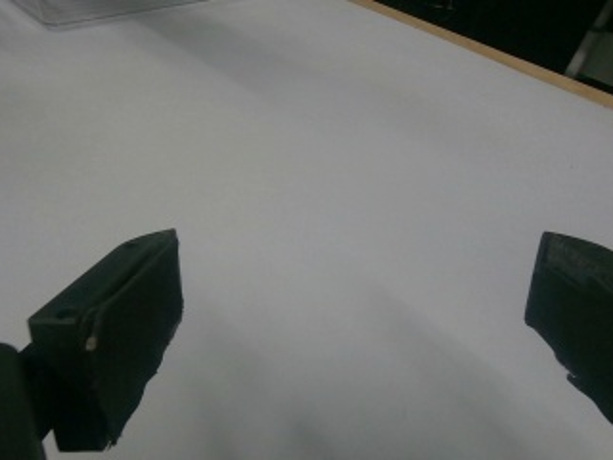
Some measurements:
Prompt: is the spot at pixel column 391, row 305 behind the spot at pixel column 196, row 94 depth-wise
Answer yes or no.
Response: no

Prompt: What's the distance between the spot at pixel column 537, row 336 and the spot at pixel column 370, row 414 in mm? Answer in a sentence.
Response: The spot at pixel column 537, row 336 and the spot at pixel column 370, row 414 sit about 85 millimeters from each other.

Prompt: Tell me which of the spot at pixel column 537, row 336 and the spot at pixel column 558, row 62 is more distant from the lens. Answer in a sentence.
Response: Of the spot at pixel column 537, row 336 and the spot at pixel column 558, row 62, the camera is farther from the spot at pixel column 558, row 62.

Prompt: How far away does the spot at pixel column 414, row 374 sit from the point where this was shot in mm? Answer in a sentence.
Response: The estimated depth of the spot at pixel column 414, row 374 from the camera is 159 millimeters.

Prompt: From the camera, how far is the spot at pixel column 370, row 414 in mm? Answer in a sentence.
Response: The photo places the spot at pixel column 370, row 414 at a depth of 146 millimeters.

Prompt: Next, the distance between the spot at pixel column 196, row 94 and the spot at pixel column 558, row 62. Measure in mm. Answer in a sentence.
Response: The spot at pixel column 196, row 94 and the spot at pixel column 558, row 62 are 1591 millimeters apart.

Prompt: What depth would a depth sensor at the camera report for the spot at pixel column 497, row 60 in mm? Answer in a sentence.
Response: The estimated depth of the spot at pixel column 497, row 60 from the camera is 390 millimeters.

